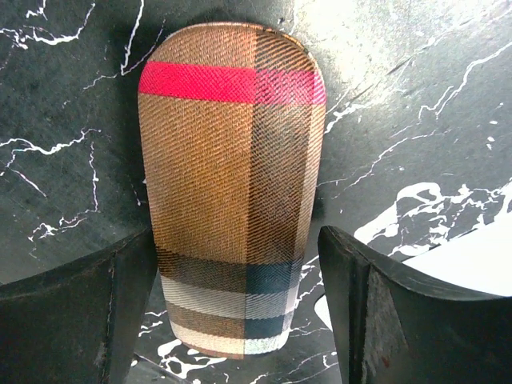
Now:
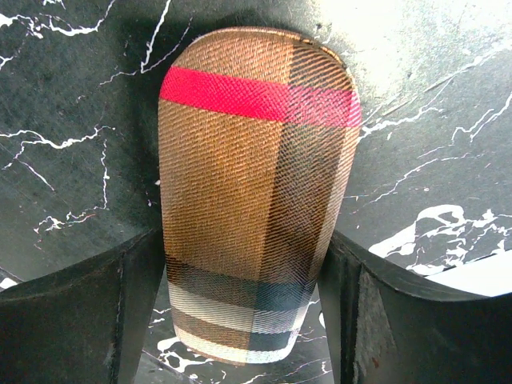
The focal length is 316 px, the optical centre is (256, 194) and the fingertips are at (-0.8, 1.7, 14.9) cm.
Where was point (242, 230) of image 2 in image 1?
[226, 212]
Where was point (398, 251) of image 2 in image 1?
[382, 233]
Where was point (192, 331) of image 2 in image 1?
[188, 325]
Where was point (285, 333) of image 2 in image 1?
[278, 317]
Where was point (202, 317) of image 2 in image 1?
[196, 308]
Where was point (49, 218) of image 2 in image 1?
[42, 225]
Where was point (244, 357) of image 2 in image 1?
[241, 347]
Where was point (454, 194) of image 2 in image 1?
[429, 172]
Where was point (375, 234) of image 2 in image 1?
[359, 217]
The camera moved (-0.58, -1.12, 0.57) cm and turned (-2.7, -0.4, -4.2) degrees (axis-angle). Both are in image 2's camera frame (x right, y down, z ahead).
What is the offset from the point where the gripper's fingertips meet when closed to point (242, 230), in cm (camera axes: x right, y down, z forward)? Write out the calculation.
Match in image 1: (226, 212)
Lens distortion: small
With the camera's turn undone = (226, 212) rotated by (2.7, 0.4, 4.2) degrees = (228, 195)
Parallax in y = 195 - 230 = -35 px
Pixels from centre = 195 - 194 = 1 px
Depth = (focal length * move down - pixels from centre * move ahead) / parallax = (316 * (-1.12) - 1 * 0.57) / (-35) = (-353.92 - 0.57) / (-35) = -354.49 / (-35) = 10.1 cm
Right of the camera = (x - centre x) * depth / focal length = (242 - 256) * 10.1 / 316 = -0.4 cm
Down from the camera = (y - centre y) * depth / focal length = (230 - 194) * 10.1 / 316 = 1.2 cm
From the fingertips = (right, down, depth) - fingertips = (-0.4, 1.2, 10.1) - (-0.8, 1.7, 14.9) = (0.4, -0.5, -4.8) cm
Between the fingers? no
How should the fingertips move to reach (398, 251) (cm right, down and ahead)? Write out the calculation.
Match in image 1: (382, 233)
Lens distortion: small
With the camera's turn undone = (382, 233) rotated by (2.7, 0.4, 4.2) degrees = (381, 227)
Parallax in y = 227 - 251 = -24 px
Pixels from centre = 227 - 194 = 33 px
Depth = (focal length * move down - pixels from centre * move ahead) / parallax = (316 * (-1.12) - 33 * 0.57) / (-24) = (-353.92 - 18.81) / (-24) = -372.73 / (-24) = 15.5 cm
Right of the camera = (x - centre x) * depth / focal length = (398 - 256) * 15.5 / 316 = 7.0 cm
Down from the camera = (y - centre y) * depth / focal length = (251 - 194) * 15.5 / 316 = 2.8 cm
From the fingertips = (right, down, depth) - fingertips = (7.0, 2.8, 15.5) - (-0.8, 1.7, 14.9) = (7.8, 1.1, 0.6) cm
Between the fingers? no
